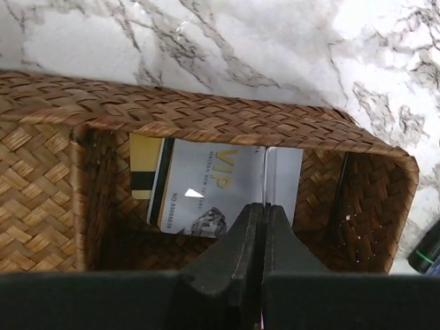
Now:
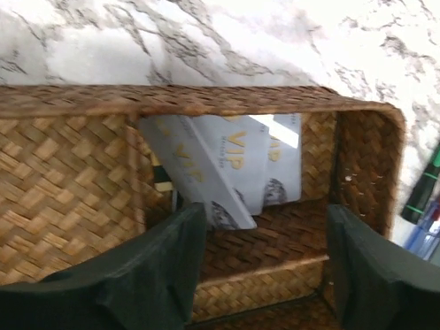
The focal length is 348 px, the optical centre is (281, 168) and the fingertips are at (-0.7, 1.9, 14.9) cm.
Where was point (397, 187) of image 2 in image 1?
[396, 242]
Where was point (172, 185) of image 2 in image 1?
[150, 194]
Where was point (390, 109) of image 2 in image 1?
[401, 156]
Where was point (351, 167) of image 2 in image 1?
[352, 205]
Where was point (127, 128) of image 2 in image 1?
[70, 143]
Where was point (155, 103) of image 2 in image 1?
[109, 116]
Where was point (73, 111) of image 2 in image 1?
[5, 115]
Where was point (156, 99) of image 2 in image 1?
[116, 110]
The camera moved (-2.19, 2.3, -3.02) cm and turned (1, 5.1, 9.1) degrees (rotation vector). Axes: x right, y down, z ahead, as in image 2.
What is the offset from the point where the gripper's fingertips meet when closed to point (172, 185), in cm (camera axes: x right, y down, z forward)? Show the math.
Same point in image 1: (150, 194)
Lens distortion: small
With the camera's turn undone = (150, 194) rotated by (-1, -5.1, -9.1) degrees = (120, 225)
Parallax in x = 120 - 172 = -52 px
Pixels from centre = 120 - 281 = -161 px
Depth = (focal length * move right - pixels from centre * move ahead) / parallax = (348 * (-2.19) - (-161) * (-3.02)) / (-52) = (-762.12 - 486.22) / (-52) = -1248.34 / (-52) = 24.0 cm
Right of the camera = (x - centre x) * depth / focal length = (172 - 281) * 24.0 / 348 = -7.5 cm
Down from the camera = (y - centre y) * depth / focal length = (185 - 168) * 24.0 / 348 = 1.2 cm
From the fingertips = (right, down, depth) - fingertips = (-7.5, 1.2, 24.0) - (-0.7, 1.9, 14.9) = (-6.8, -0.7, 9.1) cm
Is that point where the fingertips would close? no
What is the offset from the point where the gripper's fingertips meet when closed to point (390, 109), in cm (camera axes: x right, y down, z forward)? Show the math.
Same point in image 1: (401, 156)
Lens distortion: small
With the camera's turn undone = (401, 156) rotated by (-1, -5.1, -9.1) degrees = (365, 146)
Parallax in y = 146 - 109 = 37 px
Pixels from centre = 146 - 168 = -22 px
Depth = (focal length * move down - pixels from centre * move ahead) / parallax = (348 * 2.3 - (-22) * (-3.02)) / 37 = (800.4 - 66.44) / 37 = 733.96 / 37 = 19.8 cm
Right of the camera = (x - centre x) * depth / focal length = (390 - 281) * 19.8 / 348 = 6.2 cm
Down from the camera = (y - centre y) * depth / focal length = (109 - 168) * 19.8 / 348 = -3.4 cm
From the fingertips = (right, down, depth) - fingertips = (6.2, -3.4, 19.8) - (-0.7, 1.9, 14.9) = (6.9, -5.3, 4.9) cm
Is that point where the fingertips would close? no
